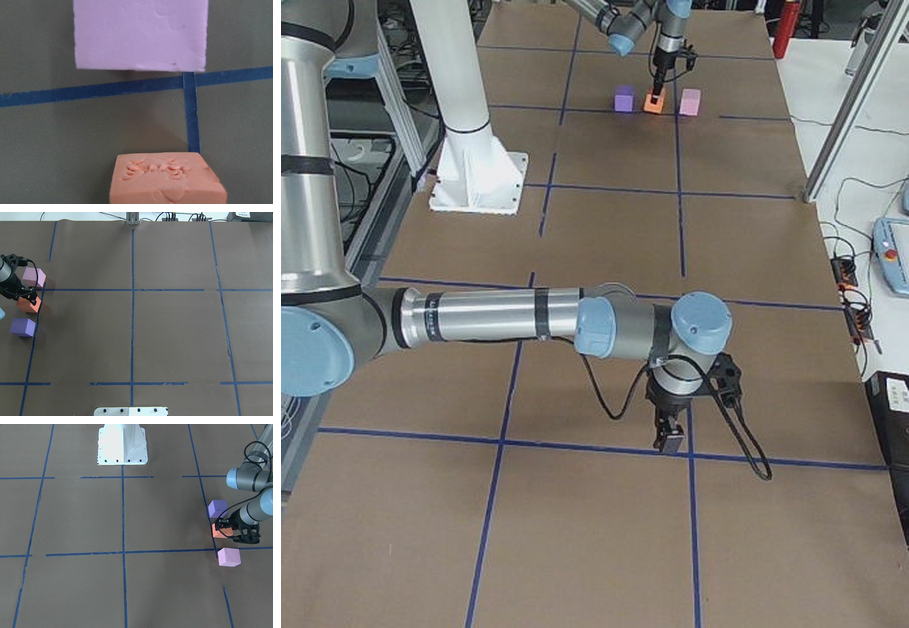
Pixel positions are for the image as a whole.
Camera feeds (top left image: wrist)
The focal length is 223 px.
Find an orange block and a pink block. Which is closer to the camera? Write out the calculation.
Orange block: pixel (164, 180), depth ~ 12.4 cm
Pink block: pixel (140, 21), depth ~ 10.3 cm
Comparison: 10.3 < 12.4
Answer: pink block
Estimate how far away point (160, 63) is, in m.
0.11
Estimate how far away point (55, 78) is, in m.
0.16
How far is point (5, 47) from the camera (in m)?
0.16
